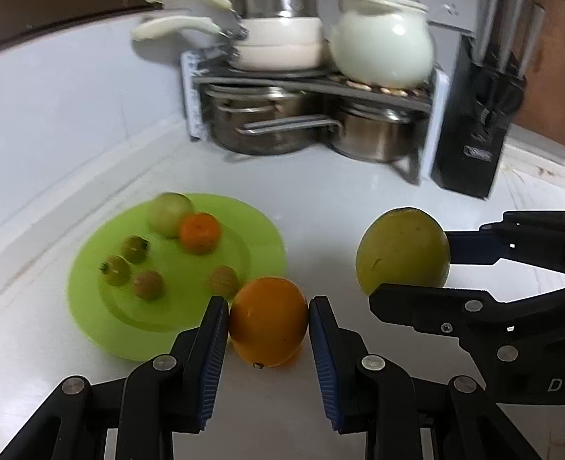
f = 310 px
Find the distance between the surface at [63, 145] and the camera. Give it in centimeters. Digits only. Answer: 31.5
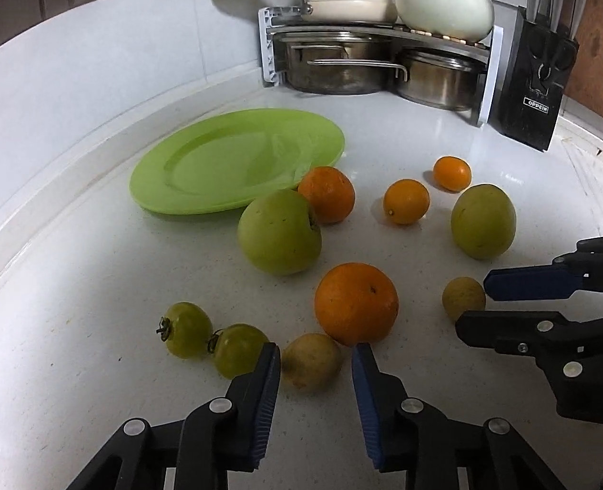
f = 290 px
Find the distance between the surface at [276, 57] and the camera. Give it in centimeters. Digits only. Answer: 48.2
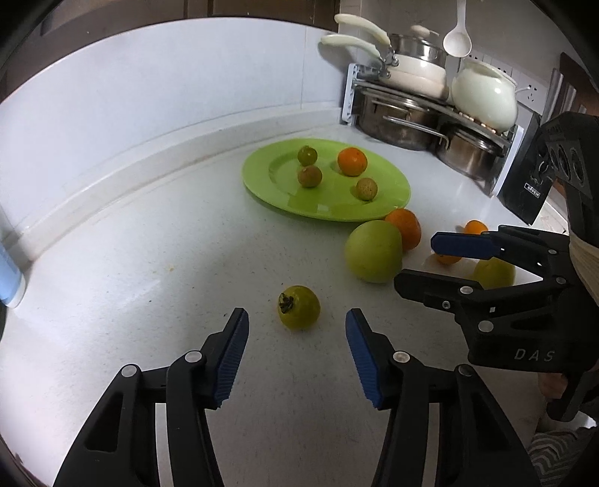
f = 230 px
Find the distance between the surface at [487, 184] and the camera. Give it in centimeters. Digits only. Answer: 37.9
